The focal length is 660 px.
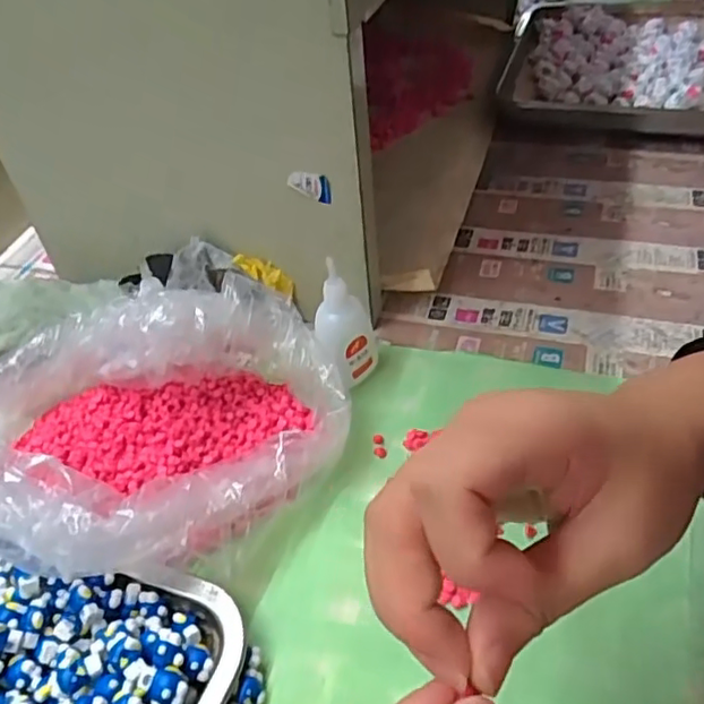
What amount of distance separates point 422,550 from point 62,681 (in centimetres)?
20.7

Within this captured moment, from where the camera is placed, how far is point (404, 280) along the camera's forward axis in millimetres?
495

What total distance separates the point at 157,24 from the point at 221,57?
40 millimetres

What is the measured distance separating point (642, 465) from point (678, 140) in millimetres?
514

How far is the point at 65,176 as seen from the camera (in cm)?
50.8

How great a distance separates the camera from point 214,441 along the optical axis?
403 mm

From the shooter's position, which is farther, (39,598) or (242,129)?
(242,129)

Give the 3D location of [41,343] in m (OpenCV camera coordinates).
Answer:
(-0.205, -0.006, 0.436)

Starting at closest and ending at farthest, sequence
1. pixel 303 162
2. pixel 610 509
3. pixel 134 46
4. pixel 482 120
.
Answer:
pixel 610 509 < pixel 134 46 < pixel 303 162 < pixel 482 120

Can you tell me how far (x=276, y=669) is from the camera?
12.62 inches

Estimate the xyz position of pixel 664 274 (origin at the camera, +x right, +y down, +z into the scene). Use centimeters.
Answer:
(23.2, -5.8, 48.9)

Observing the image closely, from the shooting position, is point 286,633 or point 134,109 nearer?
point 286,633

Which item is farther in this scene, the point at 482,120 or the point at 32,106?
the point at 482,120

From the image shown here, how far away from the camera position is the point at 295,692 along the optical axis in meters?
0.313

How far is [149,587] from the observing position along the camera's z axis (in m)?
0.337

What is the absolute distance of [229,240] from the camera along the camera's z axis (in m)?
0.523

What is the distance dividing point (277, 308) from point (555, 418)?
260mm

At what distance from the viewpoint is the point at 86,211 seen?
528mm

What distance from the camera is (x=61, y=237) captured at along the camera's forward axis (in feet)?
1.802

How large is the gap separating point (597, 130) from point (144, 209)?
41.0 cm

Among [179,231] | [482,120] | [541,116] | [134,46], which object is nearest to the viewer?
[134,46]

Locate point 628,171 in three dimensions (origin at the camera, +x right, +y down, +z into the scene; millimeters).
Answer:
(245, -160, 585)

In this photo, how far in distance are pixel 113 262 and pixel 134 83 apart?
0.173 metres
